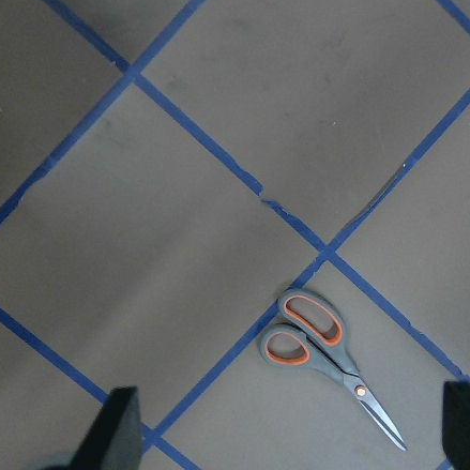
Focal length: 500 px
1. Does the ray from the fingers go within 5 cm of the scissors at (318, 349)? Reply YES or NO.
NO
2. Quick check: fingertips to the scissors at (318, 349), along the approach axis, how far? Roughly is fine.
around 30 cm
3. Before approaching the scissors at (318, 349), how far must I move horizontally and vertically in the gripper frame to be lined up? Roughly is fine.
5 cm right and 10 cm down
